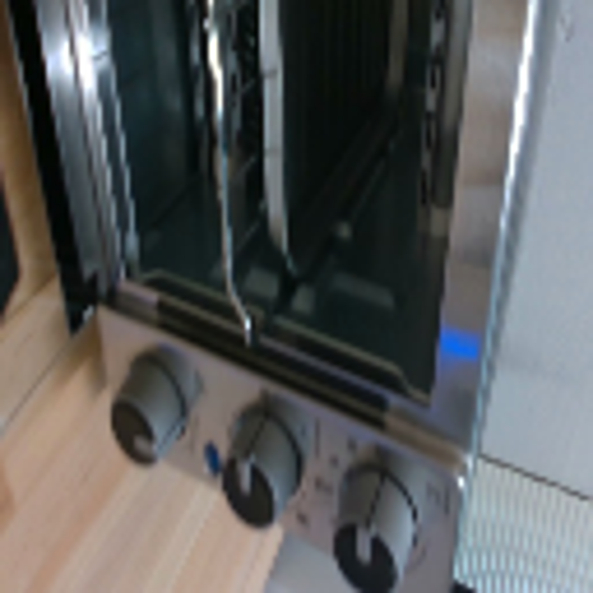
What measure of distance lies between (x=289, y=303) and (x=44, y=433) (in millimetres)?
148

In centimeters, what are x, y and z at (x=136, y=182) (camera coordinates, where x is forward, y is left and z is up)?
(32.2, 9.0, 4.7)

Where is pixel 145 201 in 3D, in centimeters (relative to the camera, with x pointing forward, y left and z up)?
(33.4, 8.8, 4.1)

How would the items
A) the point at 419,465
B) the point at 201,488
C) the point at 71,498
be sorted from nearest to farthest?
the point at 419,465 → the point at 71,498 → the point at 201,488

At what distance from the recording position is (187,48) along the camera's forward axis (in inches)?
13.99

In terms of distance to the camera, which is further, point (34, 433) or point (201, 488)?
point (201, 488)

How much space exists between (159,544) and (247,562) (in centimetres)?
20.6

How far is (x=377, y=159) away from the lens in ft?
1.252

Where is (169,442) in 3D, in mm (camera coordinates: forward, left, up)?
(305, 68, -59)

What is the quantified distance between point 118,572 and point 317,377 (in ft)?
0.736

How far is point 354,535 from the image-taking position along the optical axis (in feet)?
0.834

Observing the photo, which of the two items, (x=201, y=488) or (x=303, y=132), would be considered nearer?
(x=303, y=132)

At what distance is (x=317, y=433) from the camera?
275 mm

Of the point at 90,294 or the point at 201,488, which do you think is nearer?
the point at 90,294

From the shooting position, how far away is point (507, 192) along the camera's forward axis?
20.3cm

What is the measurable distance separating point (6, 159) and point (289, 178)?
0.132 m

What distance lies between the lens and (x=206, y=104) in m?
0.372

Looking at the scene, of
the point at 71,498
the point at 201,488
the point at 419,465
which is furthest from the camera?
the point at 201,488

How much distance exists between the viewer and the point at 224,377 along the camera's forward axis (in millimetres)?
291

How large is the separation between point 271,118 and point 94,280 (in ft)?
0.393

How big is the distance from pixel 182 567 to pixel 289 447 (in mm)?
266

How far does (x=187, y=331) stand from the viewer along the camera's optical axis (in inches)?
11.71

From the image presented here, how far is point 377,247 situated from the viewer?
322 mm
